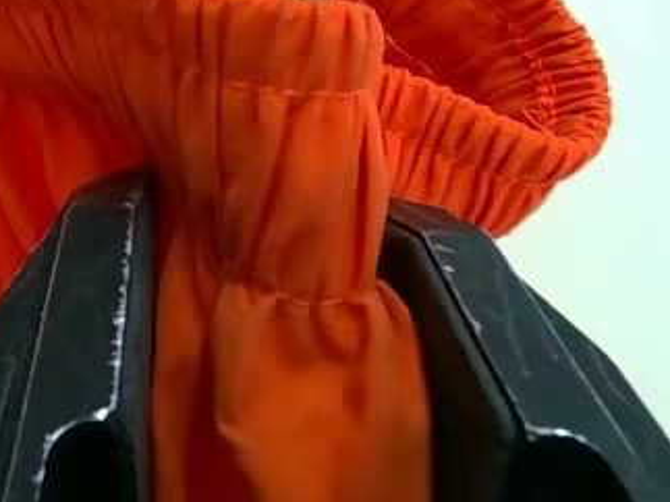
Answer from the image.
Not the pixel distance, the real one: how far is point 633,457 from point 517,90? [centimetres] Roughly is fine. 7
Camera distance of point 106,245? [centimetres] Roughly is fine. 7
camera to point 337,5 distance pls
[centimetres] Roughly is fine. 7
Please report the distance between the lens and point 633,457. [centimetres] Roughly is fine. 6
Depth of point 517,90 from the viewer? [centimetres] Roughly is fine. 13
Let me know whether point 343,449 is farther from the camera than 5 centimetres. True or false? true
